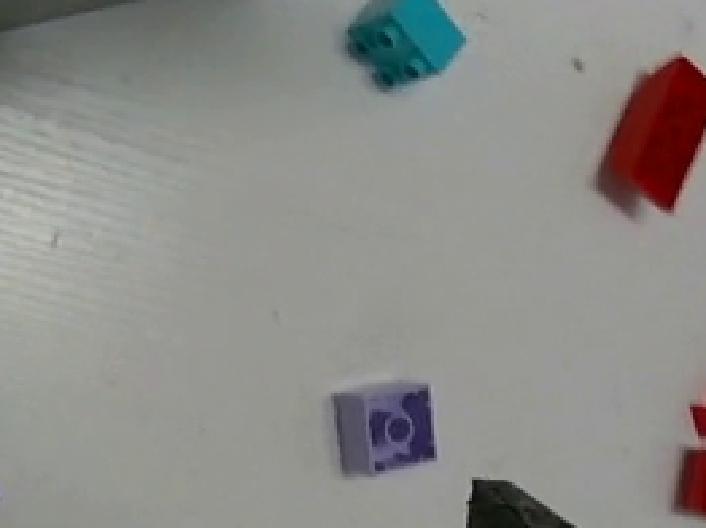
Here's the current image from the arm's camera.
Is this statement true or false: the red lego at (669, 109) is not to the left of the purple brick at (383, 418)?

True.

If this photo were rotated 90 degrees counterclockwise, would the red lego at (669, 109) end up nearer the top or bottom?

Top.

